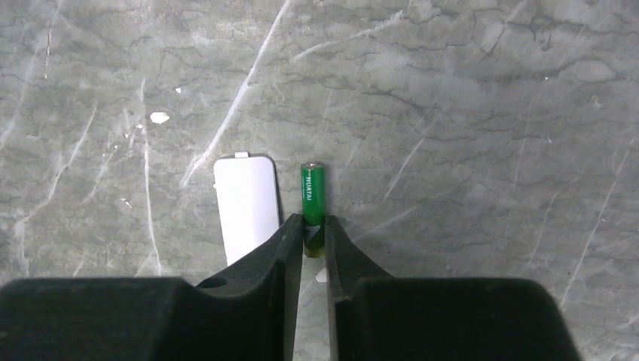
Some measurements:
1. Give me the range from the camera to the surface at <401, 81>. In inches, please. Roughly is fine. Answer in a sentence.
The distance from the camera to the surface at <401, 81> is 5 inches.
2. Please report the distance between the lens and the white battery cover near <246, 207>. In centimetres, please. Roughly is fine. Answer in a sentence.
The camera is separated from the white battery cover near <246, 207> by 15 centimetres.
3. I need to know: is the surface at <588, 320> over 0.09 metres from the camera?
yes
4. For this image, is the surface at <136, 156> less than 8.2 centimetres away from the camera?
no
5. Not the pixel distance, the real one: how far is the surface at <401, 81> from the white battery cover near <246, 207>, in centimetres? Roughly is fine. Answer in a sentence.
Measured point to point, the surface at <401, 81> and the white battery cover near <246, 207> are 9 centimetres apart.
